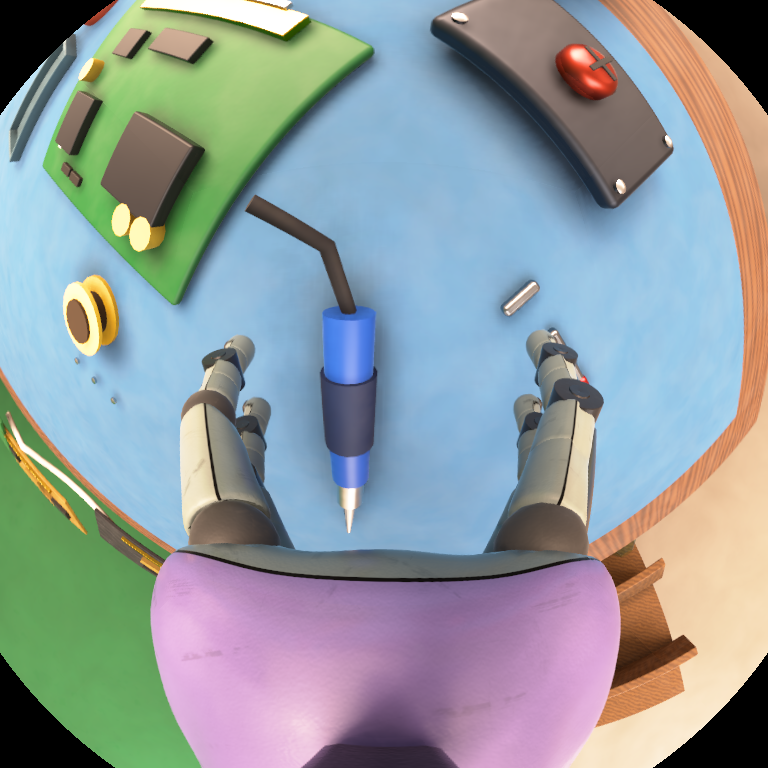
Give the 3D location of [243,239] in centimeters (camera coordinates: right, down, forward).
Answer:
(-8.2, -8.4, 13.6)

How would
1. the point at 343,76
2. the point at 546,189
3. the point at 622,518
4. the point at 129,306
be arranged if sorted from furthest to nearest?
the point at 622,518
the point at 129,306
the point at 546,189
the point at 343,76

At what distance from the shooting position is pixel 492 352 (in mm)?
168

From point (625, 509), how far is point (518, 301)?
1.270 feet

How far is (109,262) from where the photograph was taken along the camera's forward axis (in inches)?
5.25

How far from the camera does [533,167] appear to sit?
0.108 metres

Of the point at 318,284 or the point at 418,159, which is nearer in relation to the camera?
the point at 418,159

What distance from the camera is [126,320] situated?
0.160 metres

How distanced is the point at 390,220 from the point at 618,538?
0.627m

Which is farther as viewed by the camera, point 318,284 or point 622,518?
point 622,518

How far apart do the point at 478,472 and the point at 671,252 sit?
0.246 meters

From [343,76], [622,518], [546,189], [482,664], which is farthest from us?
[622,518]

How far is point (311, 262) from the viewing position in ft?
0.472

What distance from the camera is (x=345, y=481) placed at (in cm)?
18.9

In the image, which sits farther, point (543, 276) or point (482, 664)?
point (543, 276)

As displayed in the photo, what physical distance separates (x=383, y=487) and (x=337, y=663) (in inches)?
8.95

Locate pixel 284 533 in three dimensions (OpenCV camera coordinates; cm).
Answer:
(-3.3, 4.9, 8.0)

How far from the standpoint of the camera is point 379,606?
25 mm

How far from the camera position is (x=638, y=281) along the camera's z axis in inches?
5.21

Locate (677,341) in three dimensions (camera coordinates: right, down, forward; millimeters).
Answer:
(258, -37, 150)

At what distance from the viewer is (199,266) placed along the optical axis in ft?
0.468

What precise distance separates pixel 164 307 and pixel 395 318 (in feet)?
0.545

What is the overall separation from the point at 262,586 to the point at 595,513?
0.412 meters
